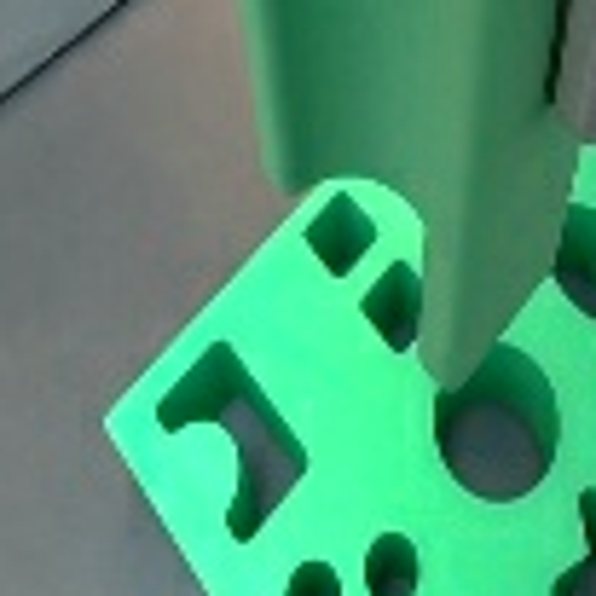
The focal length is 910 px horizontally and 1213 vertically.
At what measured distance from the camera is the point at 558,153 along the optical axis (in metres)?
0.148

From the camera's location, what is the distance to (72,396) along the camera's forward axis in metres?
0.467

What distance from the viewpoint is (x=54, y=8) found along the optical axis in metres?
0.538

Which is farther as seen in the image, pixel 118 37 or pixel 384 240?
pixel 118 37

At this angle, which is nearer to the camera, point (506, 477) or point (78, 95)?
point (506, 477)

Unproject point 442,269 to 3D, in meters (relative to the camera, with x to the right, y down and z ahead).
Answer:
(0.025, -0.004, 0.156)

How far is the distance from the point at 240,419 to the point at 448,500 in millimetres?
114

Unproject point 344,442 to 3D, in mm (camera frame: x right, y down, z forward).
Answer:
(20, 45, 390)

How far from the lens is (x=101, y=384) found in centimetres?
46.7

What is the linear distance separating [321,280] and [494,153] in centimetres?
28.5

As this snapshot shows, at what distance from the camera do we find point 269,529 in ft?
1.250

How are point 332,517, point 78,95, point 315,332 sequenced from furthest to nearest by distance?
point 78,95
point 315,332
point 332,517

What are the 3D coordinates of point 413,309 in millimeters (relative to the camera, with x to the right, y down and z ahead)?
(57, 4, 440)

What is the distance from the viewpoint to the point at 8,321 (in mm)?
486

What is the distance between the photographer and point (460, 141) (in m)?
0.128

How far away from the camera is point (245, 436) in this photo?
1.448 ft

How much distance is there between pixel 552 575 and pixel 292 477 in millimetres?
125

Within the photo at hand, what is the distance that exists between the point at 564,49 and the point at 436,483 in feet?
0.888

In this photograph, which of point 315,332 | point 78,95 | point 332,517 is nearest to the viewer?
point 332,517

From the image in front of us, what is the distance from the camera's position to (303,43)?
0.558 feet

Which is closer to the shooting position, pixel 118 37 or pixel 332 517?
pixel 332 517

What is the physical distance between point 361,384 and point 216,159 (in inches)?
6.18

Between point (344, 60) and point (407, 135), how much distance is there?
1.7 cm
